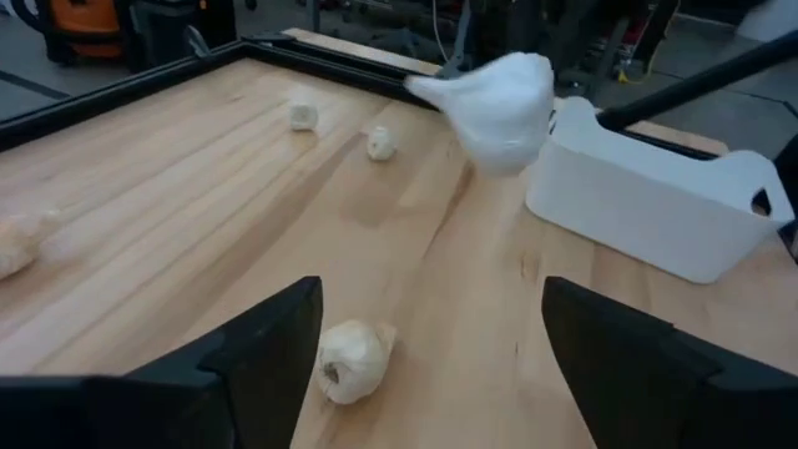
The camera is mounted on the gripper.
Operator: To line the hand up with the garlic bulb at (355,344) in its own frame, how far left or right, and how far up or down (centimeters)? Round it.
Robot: Shift 3 centimeters to the left and 8 centimeters down.
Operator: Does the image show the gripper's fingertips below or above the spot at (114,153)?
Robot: In the image, the gripper's fingertips are below the spot at (114,153).
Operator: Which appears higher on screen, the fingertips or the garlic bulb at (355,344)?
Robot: In the 2D image, the fingertips appear higher than the garlic bulb at (355,344).
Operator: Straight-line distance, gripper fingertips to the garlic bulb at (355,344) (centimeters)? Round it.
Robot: Close to 12 centimeters.
